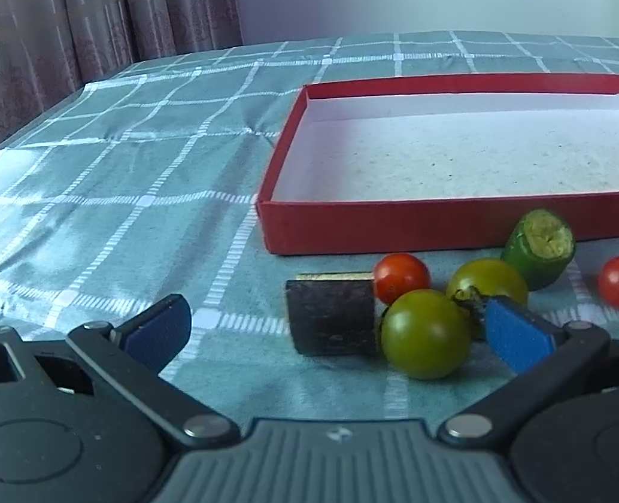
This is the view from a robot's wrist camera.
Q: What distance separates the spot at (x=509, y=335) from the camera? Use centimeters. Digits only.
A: 11.8
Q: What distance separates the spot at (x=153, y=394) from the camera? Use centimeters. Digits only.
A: 7.4
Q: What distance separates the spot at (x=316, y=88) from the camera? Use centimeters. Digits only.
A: 36.3
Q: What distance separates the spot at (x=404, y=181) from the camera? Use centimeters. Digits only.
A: 28.1
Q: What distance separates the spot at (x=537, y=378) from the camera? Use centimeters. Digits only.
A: 7.4
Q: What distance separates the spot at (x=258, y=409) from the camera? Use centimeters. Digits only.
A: 16.4
